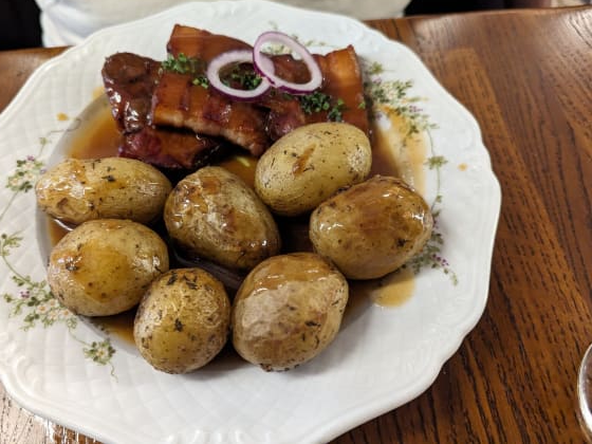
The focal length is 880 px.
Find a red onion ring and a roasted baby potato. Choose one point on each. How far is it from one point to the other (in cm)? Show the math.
Red onion ring: at (270, 68), depth ≈ 47.7 cm
Roasted baby potato: at (103, 190), depth ≈ 41.8 cm
Offset in the image plane ≈ 10.4 cm
Depth offset = 47.7 − 41.8 = 5.9 cm
Straight-line distance = √(offset in the image plane² + depth offset²) = √(10.4² + 5.9²) = 12.0 cm
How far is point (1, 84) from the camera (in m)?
0.519
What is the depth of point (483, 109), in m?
0.493
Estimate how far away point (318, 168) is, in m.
0.417
